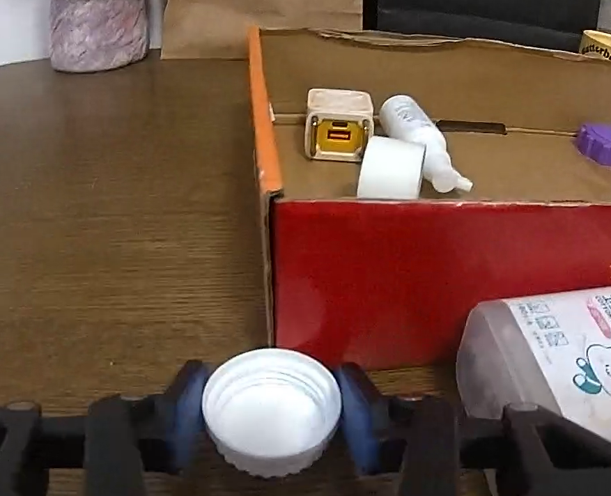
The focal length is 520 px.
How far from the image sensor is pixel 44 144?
1.077 feet

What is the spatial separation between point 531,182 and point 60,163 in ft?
0.990

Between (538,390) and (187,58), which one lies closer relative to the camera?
(538,390)

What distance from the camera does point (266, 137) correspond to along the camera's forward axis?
6.45 inches

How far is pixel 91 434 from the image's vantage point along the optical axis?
84 millimetres

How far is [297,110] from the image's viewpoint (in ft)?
1.155

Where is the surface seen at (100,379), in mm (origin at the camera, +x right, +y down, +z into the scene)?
(-72, 47, 171)

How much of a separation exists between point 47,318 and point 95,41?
36.3cm

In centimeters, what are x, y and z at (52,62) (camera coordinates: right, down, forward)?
(-26.4, -19.6, 47.5)

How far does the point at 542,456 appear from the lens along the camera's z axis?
7.7 centimetres

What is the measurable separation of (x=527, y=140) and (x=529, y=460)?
13.26 inches

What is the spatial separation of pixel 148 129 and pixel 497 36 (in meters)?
0.359

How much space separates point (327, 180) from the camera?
291 millimetres

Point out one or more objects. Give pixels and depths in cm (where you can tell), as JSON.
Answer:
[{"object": "purple cap", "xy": [609, 144], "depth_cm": 33.5}, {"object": "charger", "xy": [339, 123], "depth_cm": 29.7}, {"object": "white roll", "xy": [390, 168], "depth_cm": 22.0}, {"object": "white bottle cap", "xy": [271, 412], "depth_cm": 12.7}, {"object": "small white bottle", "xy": [416, 129]}, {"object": "red cardboard box", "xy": [486, 256], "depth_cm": 15.1}]

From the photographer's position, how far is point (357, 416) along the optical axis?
11.7 cm

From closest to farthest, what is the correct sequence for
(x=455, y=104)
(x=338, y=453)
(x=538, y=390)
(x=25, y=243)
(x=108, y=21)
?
(x=538, y=390), (x=338, y=453), (x=25, y=243), (x=455, y=104), (x=108, y=21)

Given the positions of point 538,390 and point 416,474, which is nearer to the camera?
point 416,474

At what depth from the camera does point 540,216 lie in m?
0.144
